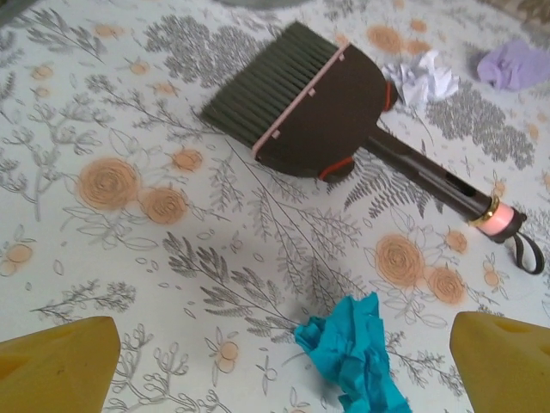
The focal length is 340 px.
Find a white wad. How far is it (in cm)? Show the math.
Position in the image: (421, 77)
Endpoints: (396, 88), (450, 70)
Size in pixels = sqrt((450 - 396)**2 + (88 - 70)**2) = 57 px
Actual size ~ 4.9 cm
Depth = focal length * actual size / size in pixels = 340 * 4.9 / 57 = 29.2 cm
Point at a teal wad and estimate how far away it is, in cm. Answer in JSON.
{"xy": [352, 351], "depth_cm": 19.5}
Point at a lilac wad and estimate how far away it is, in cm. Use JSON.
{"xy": [516, 62], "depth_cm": 33.1}
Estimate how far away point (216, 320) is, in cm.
21.0
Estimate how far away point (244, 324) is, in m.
0.212
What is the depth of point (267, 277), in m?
0.227
